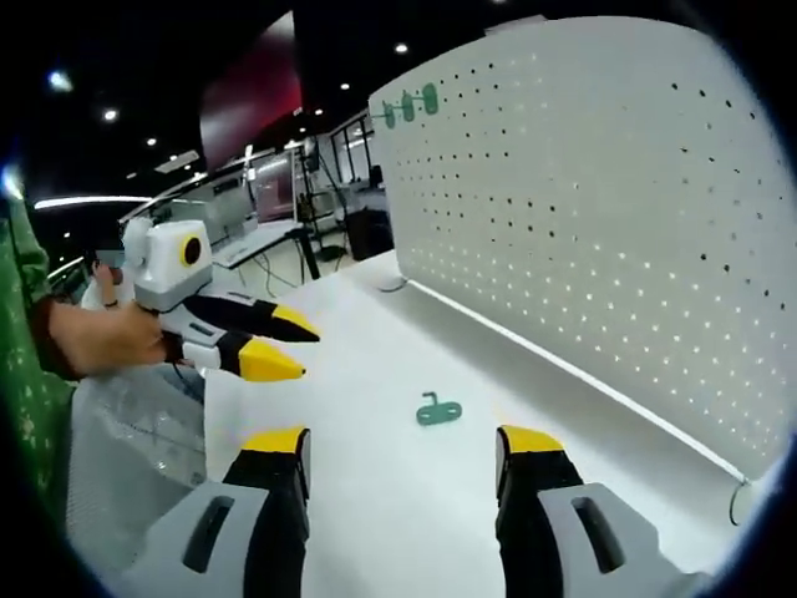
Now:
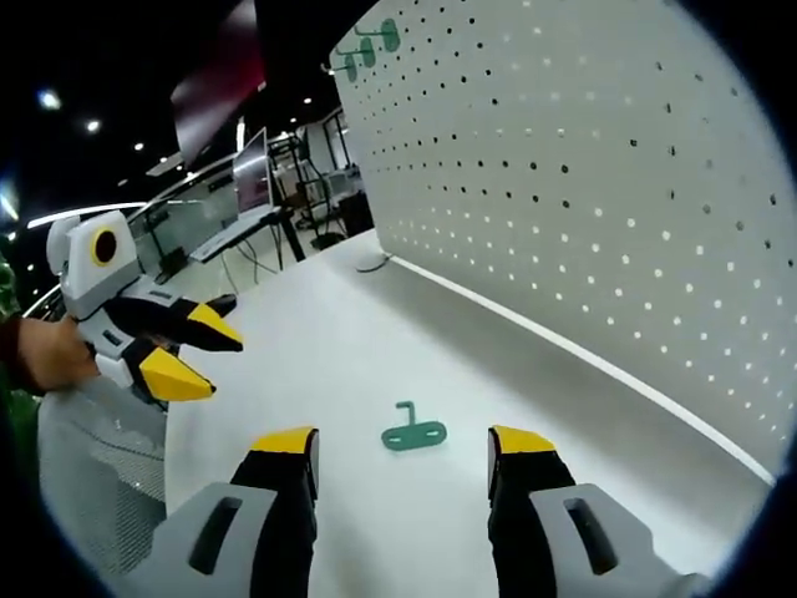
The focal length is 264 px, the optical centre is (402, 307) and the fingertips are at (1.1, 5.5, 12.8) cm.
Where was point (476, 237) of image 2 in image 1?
[485, 273]
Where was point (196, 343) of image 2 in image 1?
[274, 336]
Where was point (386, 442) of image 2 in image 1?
[419, 418]
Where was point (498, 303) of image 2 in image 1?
[503, 326]
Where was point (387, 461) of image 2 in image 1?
[418, 433]
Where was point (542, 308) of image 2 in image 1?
[541, 333]
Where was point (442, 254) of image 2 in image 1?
[455, 283]
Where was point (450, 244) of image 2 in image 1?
[462, 276]
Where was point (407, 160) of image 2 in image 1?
[433, 206]
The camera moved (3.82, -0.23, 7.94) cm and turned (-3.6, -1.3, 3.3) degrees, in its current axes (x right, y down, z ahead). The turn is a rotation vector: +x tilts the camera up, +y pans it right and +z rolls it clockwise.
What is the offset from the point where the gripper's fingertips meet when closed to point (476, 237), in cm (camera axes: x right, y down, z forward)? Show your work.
Match in image 1: (485, 273)
Lens distortion: too large to triangulate
Depth by eye ≈ 24.5 cm
Right of the camera ≈ 7.2 cm
Down from the camera ≈ -6.9 cm
Offset = (right, down, depth) - fingertips = (7.2, -6.9, 24.5) - (1.1, 5.5, 12.8) = (6.1, -12.4, 11.7) cm
Between the fingers? no
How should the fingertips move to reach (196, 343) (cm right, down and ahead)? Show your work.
Match in image 1: (274, 336)
Lens distortion: too large to triangulate
Depth by eye ≈ 14.4 cm
Right of the camera ≈ -14.7 cm
Down from the camera ≈ 2.5 cm
Offset = (right, down, depth) - fingertips = (-14.7, 2.5, 14.4) - (1.1, 5.5, 12.8) = (-15.8, -3.0, 1.6) cm
Between the fingers? no
